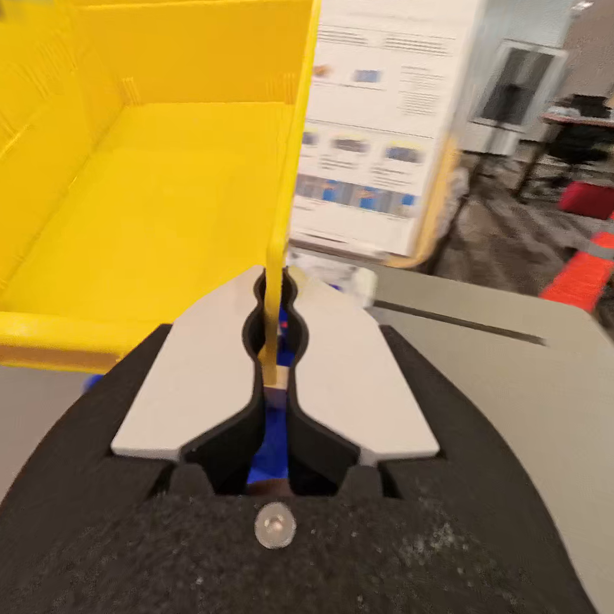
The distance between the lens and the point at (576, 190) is 146.2 in.
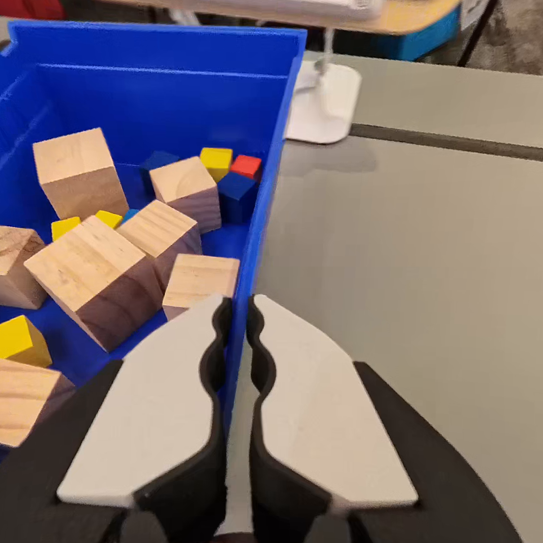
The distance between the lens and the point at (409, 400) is 9.7 in.
